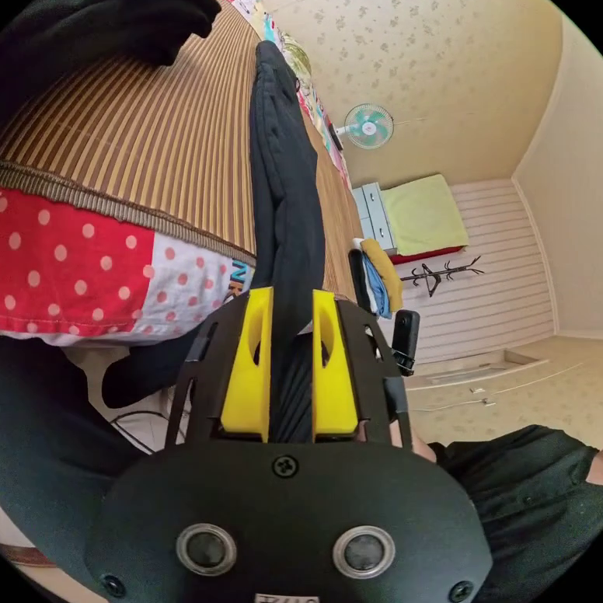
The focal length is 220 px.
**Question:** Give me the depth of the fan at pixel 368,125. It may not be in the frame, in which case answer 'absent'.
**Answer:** 117 centimeters

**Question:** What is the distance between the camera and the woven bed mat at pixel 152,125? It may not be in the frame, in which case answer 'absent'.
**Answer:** 11 centimeters

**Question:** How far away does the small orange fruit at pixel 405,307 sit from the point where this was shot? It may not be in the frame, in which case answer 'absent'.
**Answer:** absent

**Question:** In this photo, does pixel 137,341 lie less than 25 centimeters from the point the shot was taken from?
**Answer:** Yep

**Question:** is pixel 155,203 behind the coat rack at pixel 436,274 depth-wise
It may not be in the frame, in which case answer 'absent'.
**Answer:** Nope

